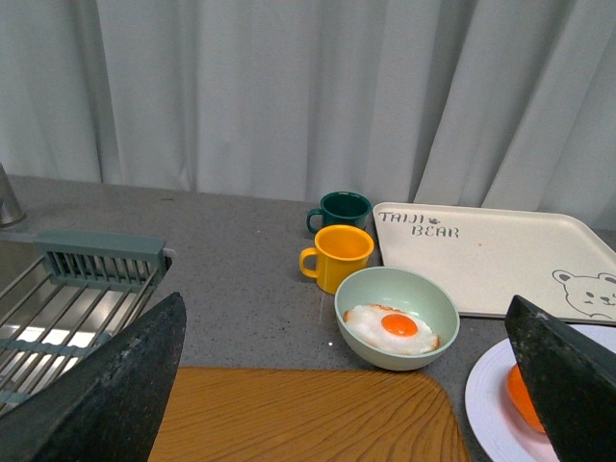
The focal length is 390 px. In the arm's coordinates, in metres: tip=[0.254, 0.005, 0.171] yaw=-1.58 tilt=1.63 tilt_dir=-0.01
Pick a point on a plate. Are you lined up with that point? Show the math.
Plate: pixel (505, 438)
Going straight down, the gripper lands: below the picture
Offset right in the picture: about 0.175 m
Offset up in the picture: about 0.142 m
Picture right, in the arm's axes = (cos(yaw), sin(yaw)) = (cos(-1.58), sin(-1.58)) = (-0.009, -1.000)
Picture up, in the arm's axes = (-sin(yaw), cos(yaw)) = (1.000, -0.009)
Move = offset right * picture right + offset up * picture up = 0.175 * (-0.009, -1.000) + 0.142 * (1.000, -0.009) = (0.140, -0.176) m
Target = tip + move = (0.254, 0.005) + (0.140, -0.176) = (0.394, -0.171) m
Distance to move = sqrt(0.140^2 + (-0.176)^2) = 0.225 m
Lined up (within 0.02 m)? 0.225 >= 0.02, so no
